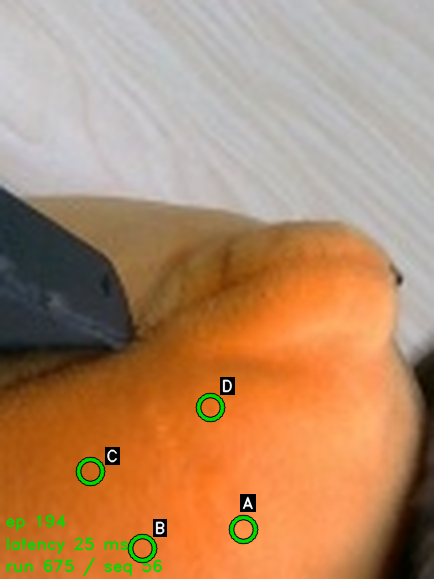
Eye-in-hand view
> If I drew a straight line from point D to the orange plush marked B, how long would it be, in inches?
0.7 in
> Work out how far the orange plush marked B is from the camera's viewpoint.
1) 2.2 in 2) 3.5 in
2) 3.5 in
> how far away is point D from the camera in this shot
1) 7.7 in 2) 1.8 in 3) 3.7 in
3) 3.7 in
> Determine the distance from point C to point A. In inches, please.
0.7 in
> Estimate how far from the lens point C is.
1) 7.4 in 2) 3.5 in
2) 3.5 in
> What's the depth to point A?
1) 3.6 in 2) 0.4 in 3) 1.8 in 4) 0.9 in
1) 3.6 in
